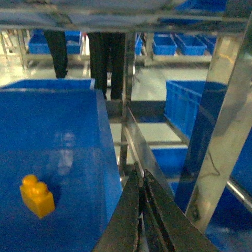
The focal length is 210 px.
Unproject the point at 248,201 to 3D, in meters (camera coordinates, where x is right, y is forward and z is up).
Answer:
(0.266, 0.462, -0.166)

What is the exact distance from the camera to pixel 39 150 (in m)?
0.556

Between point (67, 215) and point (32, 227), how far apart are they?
0.191ft

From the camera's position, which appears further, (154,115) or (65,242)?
(154,115)

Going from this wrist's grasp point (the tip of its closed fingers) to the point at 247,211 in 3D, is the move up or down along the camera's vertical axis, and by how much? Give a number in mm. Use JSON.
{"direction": "down", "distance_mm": 173}

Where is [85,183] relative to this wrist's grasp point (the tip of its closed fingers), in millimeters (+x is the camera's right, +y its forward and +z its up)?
(-93, 351, -100)

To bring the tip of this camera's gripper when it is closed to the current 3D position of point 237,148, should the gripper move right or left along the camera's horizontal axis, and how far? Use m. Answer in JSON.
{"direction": "right", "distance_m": 0.099}

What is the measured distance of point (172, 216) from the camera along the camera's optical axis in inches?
2.76

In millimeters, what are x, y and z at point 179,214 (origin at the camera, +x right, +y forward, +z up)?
(18, 71, -30)

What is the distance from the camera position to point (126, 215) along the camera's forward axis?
2.77 inches

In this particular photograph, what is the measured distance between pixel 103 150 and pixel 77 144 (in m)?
0.328

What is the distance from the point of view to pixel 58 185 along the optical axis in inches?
17.44

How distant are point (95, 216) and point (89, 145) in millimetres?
236

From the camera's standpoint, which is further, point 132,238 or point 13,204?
point 13,204

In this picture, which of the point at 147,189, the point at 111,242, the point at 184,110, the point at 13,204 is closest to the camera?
the point at 111,242

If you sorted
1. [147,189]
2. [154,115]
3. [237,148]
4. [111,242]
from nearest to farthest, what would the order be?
[111,242] < [147,189] < [237,148] < [154,115]

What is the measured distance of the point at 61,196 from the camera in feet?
1.357

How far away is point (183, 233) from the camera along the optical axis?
64 mm

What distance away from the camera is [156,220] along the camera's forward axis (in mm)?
77

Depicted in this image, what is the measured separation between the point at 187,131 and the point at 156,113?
291mm

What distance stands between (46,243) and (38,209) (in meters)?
0.059

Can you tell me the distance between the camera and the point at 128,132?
0.845 metres

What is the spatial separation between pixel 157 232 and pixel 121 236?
0.019 meters

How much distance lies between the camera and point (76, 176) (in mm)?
472

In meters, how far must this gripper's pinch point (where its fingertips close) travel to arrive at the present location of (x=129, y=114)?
0.774

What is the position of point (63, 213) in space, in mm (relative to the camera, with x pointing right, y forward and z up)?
(-112, 376, -159)

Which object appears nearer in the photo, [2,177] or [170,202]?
[170,202]
